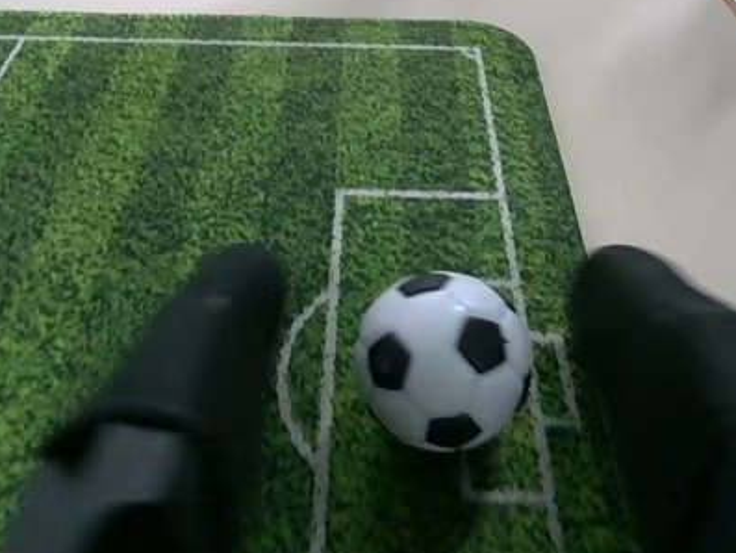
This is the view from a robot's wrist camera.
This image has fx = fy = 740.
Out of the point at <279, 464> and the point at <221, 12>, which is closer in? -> the point at <279, 464>
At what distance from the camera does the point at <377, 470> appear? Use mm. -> 96 mm
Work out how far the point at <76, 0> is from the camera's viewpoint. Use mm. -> 186 mm
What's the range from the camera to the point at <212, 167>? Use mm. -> 140 mm
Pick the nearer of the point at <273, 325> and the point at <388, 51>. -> the point at <273, 325>
